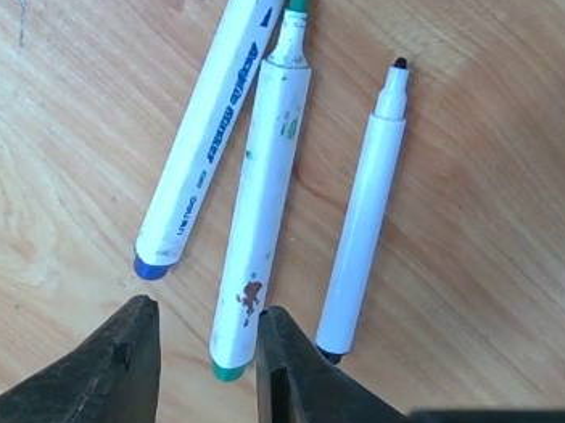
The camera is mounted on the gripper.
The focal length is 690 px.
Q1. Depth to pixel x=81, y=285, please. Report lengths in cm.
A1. 21.0

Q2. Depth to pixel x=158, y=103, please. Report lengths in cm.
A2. 18.7

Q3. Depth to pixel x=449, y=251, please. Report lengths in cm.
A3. 18.8

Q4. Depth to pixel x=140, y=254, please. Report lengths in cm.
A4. 19.0

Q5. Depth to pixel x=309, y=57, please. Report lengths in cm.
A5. 17.7

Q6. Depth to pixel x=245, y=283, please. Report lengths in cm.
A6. 18.8

